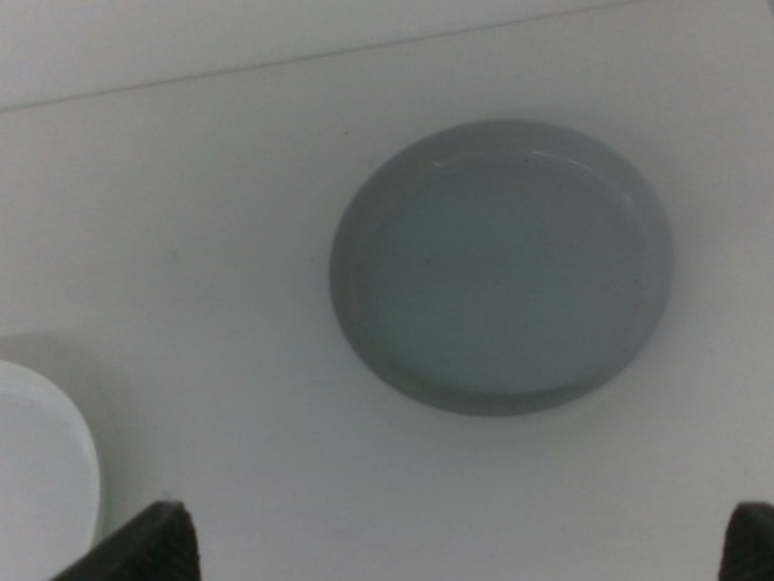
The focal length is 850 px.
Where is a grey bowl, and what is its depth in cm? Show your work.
Location: (500, 254)
Endpoints: (331, 285), (668, 251)
Apparent span = √((668 − 331)² + (285 − 251)²) = 339 px
True span ≈ 18.9 cm
Depth = focal length × true span ÷ apparent span = 850 × 18.9 ÷ 339 = 47.4 cm
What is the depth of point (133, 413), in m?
0.485
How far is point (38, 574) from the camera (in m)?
0.444
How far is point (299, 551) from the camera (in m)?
0.436
